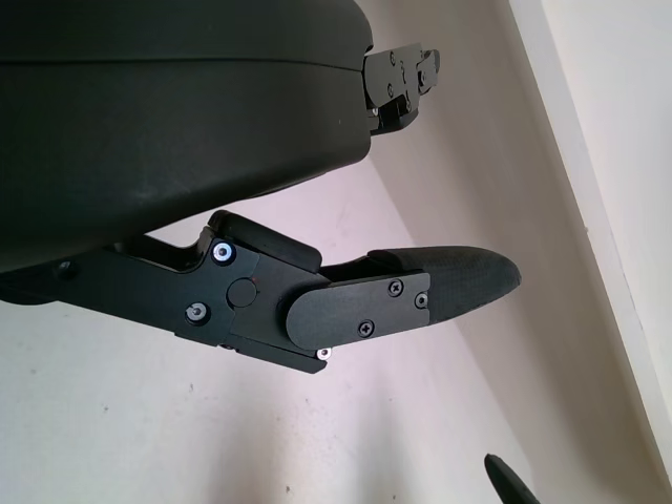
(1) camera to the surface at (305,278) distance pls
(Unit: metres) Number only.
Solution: 0.082
